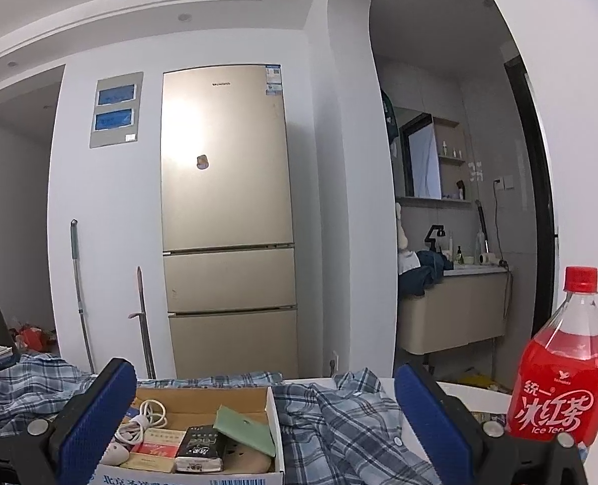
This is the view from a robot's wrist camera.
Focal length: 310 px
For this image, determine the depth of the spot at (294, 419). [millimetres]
Somewhere near 353 millimetres.
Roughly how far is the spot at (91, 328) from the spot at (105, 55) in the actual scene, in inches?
It's about 72.7 inches.
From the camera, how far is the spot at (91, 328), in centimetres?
About 149.6 centimetres.
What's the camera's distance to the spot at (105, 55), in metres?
1.532 metres, roughly.
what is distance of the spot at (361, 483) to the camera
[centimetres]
Roughly 20.8 centimetres from the viewpoint.
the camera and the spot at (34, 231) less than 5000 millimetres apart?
Yes.
